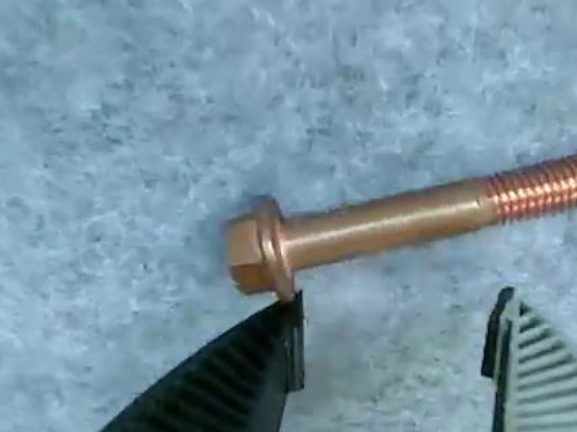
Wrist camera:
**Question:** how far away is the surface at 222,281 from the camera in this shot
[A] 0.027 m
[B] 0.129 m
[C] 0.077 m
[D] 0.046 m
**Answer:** [B] 0.129 m

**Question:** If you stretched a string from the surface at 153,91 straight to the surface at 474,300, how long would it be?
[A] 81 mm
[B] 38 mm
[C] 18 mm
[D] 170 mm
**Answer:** [A] 81 mm

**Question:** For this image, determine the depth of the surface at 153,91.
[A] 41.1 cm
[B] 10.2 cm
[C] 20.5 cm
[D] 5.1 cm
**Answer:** [B] 10.2 cm

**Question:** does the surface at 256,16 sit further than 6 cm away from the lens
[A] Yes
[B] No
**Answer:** [A] Yes

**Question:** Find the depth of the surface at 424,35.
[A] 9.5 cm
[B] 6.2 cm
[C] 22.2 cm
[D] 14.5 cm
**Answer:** [A] 9.5 cm

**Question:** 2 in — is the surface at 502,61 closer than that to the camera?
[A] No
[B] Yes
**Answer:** [A] No

